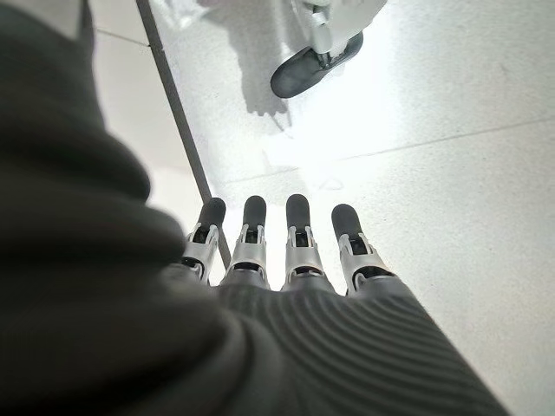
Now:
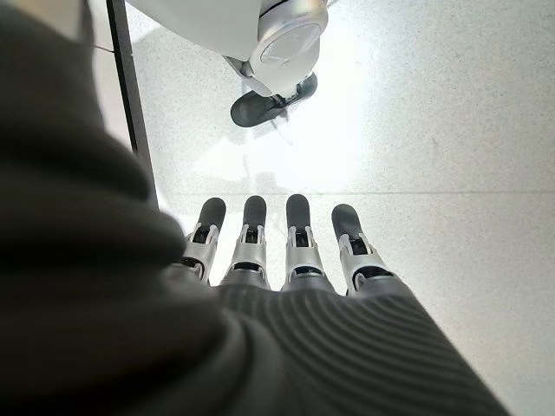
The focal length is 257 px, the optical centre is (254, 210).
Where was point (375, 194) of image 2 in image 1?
[442, 141]
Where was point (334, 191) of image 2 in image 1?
[391, 147]
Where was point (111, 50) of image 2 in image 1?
[147, 45]
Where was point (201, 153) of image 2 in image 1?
[246, 136]
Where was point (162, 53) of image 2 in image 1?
[192, 40]
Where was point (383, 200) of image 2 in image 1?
[453, 146]
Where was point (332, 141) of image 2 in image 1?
[385, 92]
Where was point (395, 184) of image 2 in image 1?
[464, 125]
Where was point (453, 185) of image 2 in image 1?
[531, 114]
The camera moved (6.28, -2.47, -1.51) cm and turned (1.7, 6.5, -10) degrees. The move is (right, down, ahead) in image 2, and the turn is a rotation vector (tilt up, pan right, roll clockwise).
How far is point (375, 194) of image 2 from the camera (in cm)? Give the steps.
Same point in image 1: (442, 141)
Lens distortion: small
Without the rotation = (442, 141) rotated by (-1.7, -6.5, 10) degrees = (407, 182)
Disparity in x = 407 - 375 = 32 px
Pixels from centre = 407 - 254 = 153 px
Depth = (focal length × move right - pixels from centre × move ahead) / disparity = (257 × 6.28 - 153 × (-1.51)) / 32 = (1613.96 - (-231.03)) / 32 = 1844.99 / 32 = 57.7 cm
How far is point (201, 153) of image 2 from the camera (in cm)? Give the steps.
Same point in image 1: (246, 136)
Lens distortion: small
Without the rotation = (246, 136) rotated by (-1.7, -6.5, 10) degrees = (229, 141)
Disparity in x = 229 - 201 = 28 px
Pixels from centre = 229 - 254 = -25 px
Depth = (focal length × move right - pixels from centre × move ahead) / disparity = (257 × 6.28 - (-25) × (-1.51)) / 28 = (1613.96 - 37.75) / 28 = 1576.21 / 28 = 56.3 cm
